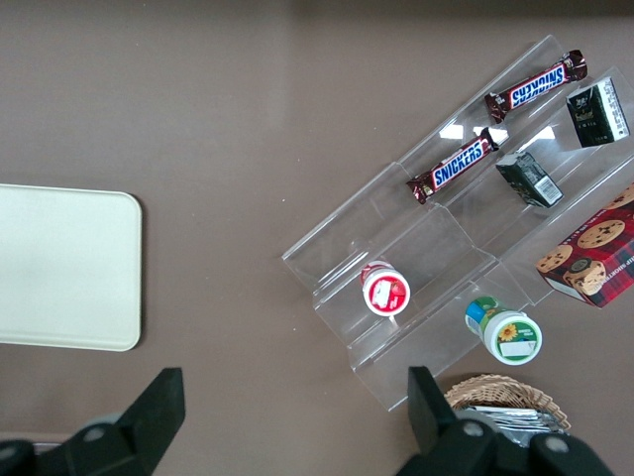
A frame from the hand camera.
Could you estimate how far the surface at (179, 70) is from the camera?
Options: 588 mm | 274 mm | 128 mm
588 mm

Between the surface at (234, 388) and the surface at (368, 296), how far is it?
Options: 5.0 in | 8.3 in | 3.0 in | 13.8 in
13.8 in

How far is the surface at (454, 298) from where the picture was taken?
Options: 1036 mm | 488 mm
488 mm

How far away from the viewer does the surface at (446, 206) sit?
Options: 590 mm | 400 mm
590 mm

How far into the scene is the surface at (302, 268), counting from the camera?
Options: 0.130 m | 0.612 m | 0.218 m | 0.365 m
0.612 m

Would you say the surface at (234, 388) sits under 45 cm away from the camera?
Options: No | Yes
No

